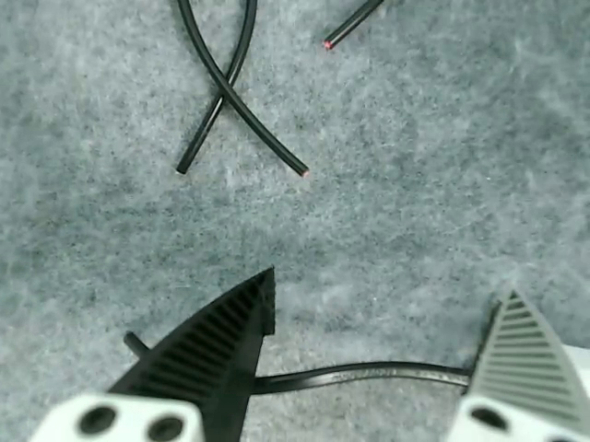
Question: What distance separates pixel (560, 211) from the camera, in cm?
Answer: Pixel (560, 211) sits about 12.7 centimetres away.

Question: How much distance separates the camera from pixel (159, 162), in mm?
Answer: Estimated at 134 millimetres.

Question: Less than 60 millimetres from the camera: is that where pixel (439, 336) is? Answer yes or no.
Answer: No.

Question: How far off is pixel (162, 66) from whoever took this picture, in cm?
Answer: Depth: 12.9 centimetres.

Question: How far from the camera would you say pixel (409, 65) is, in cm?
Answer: About 12.5 centimetres from the camera.

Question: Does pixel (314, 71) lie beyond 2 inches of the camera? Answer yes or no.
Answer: Yes.

